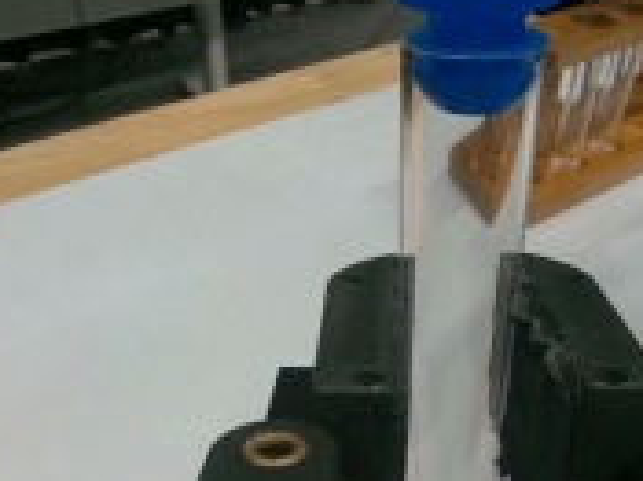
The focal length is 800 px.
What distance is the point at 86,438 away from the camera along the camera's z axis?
0.267 m

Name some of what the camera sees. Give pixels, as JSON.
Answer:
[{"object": "clear glass test tube", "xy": [446, 354]}]

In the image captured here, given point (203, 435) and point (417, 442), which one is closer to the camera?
point (417, 442)

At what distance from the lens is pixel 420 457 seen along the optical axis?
0.284 ft

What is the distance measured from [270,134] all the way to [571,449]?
39.5 cm

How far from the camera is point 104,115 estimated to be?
1.931 meters

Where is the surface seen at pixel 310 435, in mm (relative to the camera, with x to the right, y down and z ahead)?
(-1, 18, 73)

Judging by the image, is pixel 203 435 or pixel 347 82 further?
pixel 347 82

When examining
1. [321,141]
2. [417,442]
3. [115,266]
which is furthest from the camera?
[321,141]

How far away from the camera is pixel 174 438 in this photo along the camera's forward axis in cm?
26.7

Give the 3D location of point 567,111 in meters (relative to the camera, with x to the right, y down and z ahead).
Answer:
(0.120, -0.062, 0.384)

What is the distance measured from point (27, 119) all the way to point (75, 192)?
1636 millimetres

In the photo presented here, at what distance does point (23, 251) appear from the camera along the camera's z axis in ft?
1.183

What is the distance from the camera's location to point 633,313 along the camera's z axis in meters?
0.319

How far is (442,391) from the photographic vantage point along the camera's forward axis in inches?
3.25

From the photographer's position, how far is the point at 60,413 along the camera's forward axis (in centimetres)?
27.8

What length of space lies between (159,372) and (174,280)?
57 mm

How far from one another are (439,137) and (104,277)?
0.962 ft
